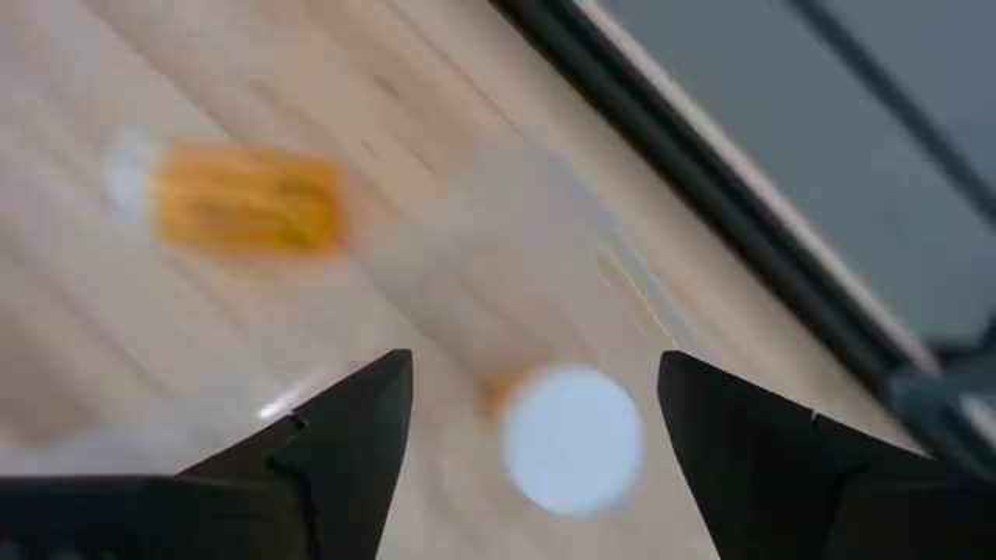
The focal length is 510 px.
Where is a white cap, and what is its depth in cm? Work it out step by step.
Position in the image: (571, 427)
Endpoints: (503, 440), (643, 440)
Size in pixels = 643 - 503 = 140 px
Physical size ≈ 4.4 cm
Distance from the camera = focal length × physical size / size in pixels = 510 × 4.4 / 140 = 16.0 cm
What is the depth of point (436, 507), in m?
0.22
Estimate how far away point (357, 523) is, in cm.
7.5
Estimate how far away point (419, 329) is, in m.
0.22
